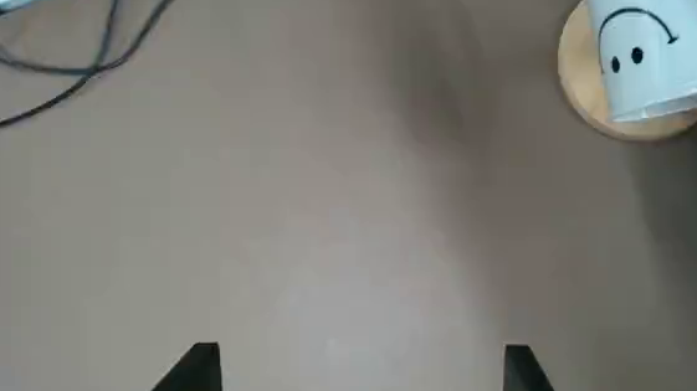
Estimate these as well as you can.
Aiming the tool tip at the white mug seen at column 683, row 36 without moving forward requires 15.8 cm to the right and 12.0 cm up.
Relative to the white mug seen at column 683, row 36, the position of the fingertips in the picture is lower.
